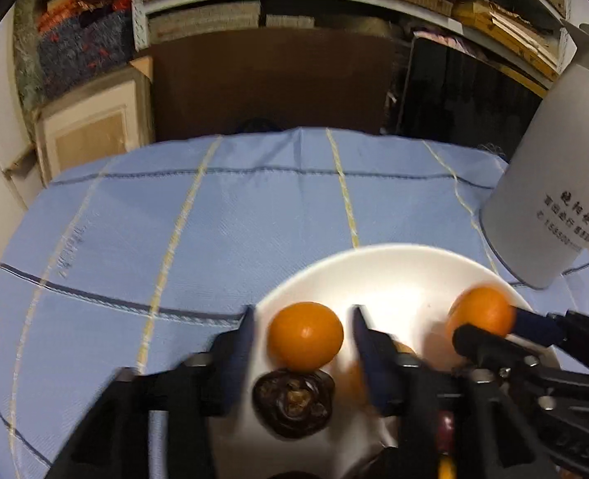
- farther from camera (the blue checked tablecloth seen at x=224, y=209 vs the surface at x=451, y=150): The surface at x=451, y=150
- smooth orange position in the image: x=305, y=335
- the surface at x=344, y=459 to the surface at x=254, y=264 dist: 0.150 meters
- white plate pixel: x=393, y=267
